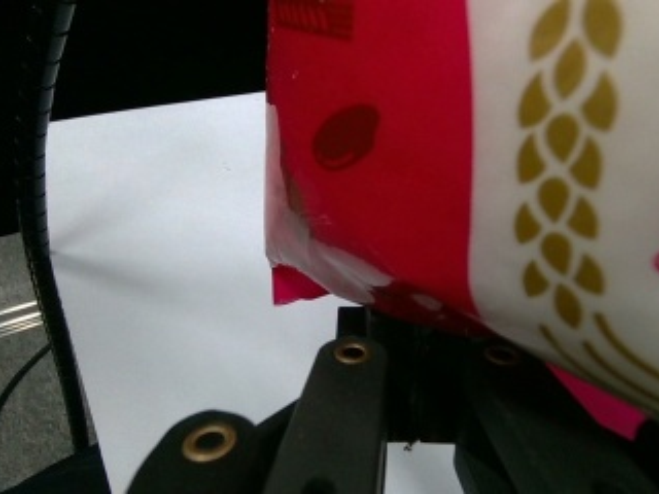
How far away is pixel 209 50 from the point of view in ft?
2.916

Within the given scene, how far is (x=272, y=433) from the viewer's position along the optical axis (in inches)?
2.45

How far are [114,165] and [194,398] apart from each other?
7.94 inches

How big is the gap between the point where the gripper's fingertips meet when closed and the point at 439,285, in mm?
50

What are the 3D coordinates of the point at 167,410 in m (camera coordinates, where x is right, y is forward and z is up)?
(-0.064, 0.180, -0.065)

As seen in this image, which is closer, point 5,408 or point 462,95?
point 462,95

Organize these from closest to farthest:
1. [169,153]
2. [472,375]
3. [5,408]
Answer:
[472,375]
[169,153]
[5,408]

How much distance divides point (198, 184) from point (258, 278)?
103mm

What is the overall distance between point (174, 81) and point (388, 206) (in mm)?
950

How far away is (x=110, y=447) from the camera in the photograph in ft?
0.557

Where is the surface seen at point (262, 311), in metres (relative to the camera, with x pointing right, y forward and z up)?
(-0.032, 0.222, -0.032)

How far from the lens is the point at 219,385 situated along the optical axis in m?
0.189

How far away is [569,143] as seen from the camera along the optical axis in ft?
0.145

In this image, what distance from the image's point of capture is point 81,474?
25.9cm

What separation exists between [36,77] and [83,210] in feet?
0.503

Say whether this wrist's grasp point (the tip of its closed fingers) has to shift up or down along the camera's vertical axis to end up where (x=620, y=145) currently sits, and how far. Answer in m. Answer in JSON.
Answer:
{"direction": "up", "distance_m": 0.019}

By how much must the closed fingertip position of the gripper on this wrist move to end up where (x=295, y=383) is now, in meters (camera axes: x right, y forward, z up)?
(-0.030, 0.078, -0.051)

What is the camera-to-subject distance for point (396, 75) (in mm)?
67

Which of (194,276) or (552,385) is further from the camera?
(194,276)

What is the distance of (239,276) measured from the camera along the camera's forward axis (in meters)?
0.242

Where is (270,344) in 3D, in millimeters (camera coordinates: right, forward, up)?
(-26, 206, -45)

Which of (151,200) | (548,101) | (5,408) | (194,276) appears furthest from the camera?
(5,408)

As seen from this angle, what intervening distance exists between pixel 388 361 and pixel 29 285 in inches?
52.27

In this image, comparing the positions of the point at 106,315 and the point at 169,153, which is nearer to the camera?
the point at 106,315

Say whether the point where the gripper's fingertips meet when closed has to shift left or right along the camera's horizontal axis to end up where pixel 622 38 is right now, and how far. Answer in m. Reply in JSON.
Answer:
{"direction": "right", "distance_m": 0.018}

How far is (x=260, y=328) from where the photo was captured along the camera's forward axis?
0.213 meters

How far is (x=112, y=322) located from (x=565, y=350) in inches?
8.11
